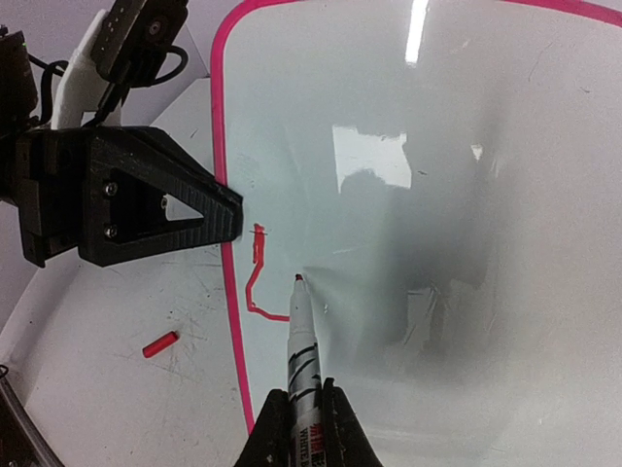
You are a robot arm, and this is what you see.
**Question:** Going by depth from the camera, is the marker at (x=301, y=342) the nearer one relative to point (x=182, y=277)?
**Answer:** Yes

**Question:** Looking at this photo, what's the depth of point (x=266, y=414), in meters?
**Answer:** 0.077

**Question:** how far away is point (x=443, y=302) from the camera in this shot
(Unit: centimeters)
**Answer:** 12.7

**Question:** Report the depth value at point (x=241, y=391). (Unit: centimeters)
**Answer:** 18.9

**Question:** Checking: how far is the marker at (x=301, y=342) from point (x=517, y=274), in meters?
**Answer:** 0.087

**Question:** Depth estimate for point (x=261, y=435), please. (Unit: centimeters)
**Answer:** 6.7

